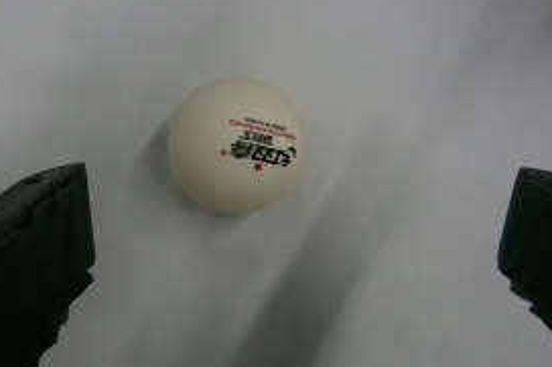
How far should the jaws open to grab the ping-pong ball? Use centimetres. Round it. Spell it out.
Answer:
Four centimetres
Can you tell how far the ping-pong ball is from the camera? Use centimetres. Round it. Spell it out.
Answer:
Eleven centimetres
